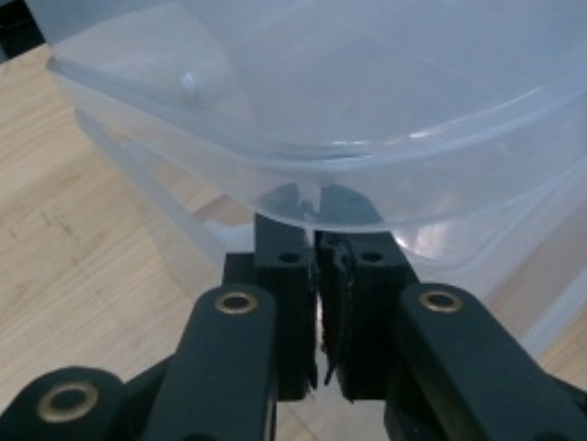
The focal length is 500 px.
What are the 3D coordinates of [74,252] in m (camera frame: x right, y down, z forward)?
(-0.124, 0.018, 0.276)

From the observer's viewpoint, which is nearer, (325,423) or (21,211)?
(325,423)

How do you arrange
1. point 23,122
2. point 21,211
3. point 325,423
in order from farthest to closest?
1. point 23,122
2. point 21,211
3. point 325,423

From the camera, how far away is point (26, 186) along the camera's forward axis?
0.316 meters

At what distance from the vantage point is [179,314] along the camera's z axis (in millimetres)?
244

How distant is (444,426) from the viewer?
0.064m

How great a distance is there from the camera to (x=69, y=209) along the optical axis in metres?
0.299

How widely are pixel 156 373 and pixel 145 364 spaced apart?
0.169 metres

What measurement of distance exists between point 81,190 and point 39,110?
107 millimetres

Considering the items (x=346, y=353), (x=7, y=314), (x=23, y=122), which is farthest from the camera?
(x=23, y=122)

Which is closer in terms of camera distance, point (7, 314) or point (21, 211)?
point (7, 314)

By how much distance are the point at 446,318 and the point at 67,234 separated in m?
0.262

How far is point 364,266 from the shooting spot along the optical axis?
86 millimetres

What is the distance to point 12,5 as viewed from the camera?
1.800 meters

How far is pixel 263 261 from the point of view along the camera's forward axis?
0.088 metres

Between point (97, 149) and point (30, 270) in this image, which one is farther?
point (97, 149)

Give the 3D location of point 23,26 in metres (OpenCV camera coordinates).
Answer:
(-1.010, -0.728, 1.835)

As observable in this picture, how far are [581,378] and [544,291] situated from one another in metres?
0.046

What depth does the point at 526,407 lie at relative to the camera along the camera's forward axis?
57mm

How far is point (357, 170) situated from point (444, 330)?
1.34 inches

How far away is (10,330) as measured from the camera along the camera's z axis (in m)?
0.245

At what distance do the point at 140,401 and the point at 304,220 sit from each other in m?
0.047

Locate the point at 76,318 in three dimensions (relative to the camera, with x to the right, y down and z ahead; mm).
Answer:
(-111, 50, 247)
